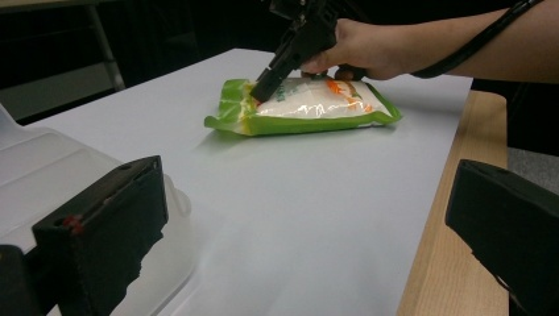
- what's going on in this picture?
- a hand holding a black tool is touching a green and white plastic package on a white tabletop, with a clear plastic container at the left and black gripper jaws in the foreground.
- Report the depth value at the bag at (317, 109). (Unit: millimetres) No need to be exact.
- Roughly 327 mm.
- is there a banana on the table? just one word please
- no
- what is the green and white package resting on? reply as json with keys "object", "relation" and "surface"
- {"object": "green and white package", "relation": "on", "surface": "white tabletop"}
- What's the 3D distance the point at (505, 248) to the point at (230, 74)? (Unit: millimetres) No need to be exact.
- About 529 mm.
